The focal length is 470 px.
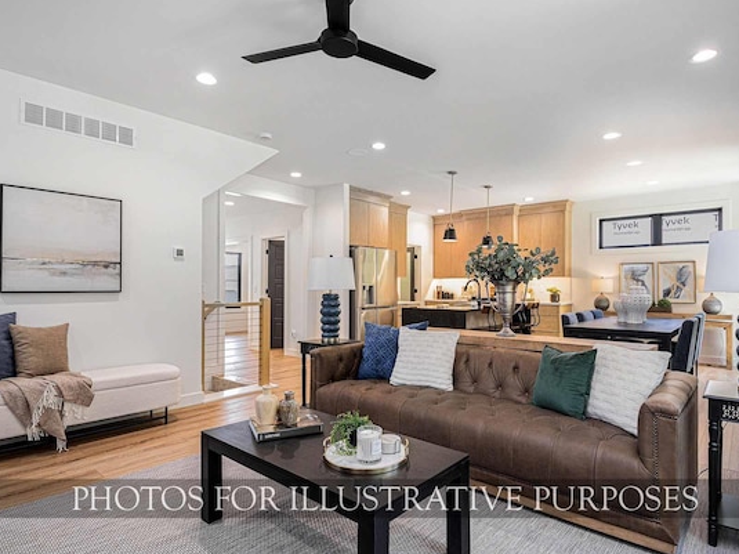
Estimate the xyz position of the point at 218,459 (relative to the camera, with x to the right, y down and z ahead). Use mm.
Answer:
(-784, 952, 2485)

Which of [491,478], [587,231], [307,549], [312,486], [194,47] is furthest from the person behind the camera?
[587,231]

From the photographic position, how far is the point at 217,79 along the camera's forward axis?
3579 millimetres

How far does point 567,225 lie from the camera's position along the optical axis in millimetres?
8306

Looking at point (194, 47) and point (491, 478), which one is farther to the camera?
point (194, 47)

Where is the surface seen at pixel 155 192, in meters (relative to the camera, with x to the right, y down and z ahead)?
(-2.00, -0.79, 4.47)

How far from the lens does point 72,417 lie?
3.54 m

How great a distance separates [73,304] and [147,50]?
2.14 m

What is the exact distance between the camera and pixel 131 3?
264cm

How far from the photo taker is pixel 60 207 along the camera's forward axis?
12.7 ft

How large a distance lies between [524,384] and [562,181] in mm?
4551

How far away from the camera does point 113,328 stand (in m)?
4.19

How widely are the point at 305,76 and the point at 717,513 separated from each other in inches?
142

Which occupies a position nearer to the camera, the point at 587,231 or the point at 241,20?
the point at 241,20

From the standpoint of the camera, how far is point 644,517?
2.11m

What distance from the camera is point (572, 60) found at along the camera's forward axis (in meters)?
3.12

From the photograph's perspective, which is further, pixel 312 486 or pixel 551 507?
pixel 551 507

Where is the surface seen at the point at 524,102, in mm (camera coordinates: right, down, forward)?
(1283, -1441, 3860)

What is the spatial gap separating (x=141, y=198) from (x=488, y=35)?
10.8ft

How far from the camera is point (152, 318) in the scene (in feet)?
14.6

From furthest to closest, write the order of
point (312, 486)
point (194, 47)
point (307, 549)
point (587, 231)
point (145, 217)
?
point (587, 231), point (145, 217), point (194, 47), point (307, 549), point (312, 486)

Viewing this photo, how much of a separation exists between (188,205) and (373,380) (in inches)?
101

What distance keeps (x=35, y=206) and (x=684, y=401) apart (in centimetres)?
453
